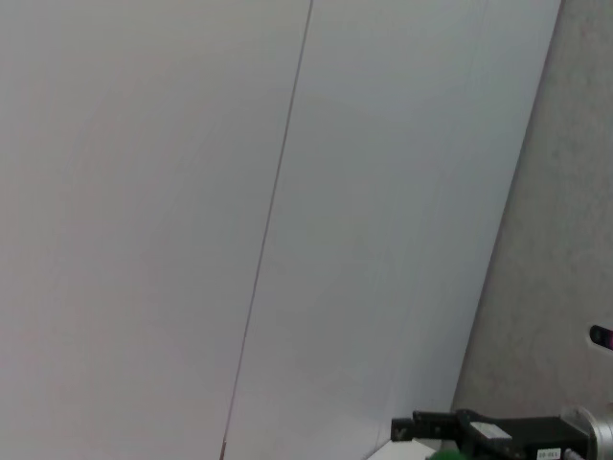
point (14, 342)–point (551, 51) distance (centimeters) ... 107.4
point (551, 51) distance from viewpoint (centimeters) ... 110.4
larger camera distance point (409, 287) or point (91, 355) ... point (409, 287)
